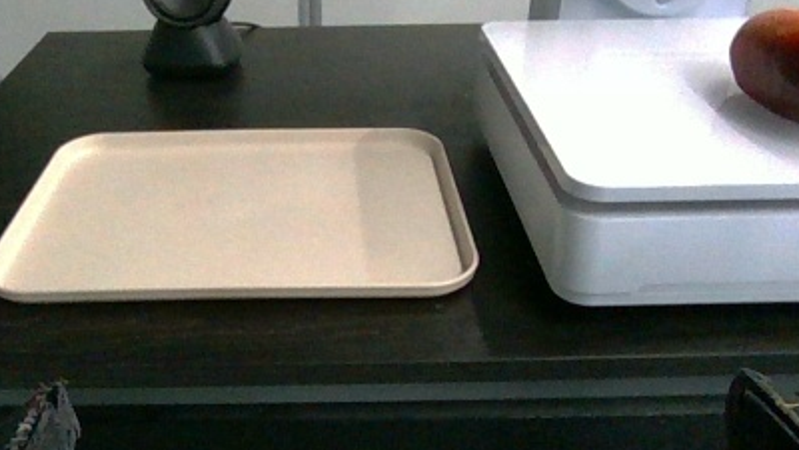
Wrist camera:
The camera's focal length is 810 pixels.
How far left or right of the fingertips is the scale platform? right by 22.4 centimetres
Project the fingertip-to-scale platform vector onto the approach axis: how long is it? 27.9 centimetres
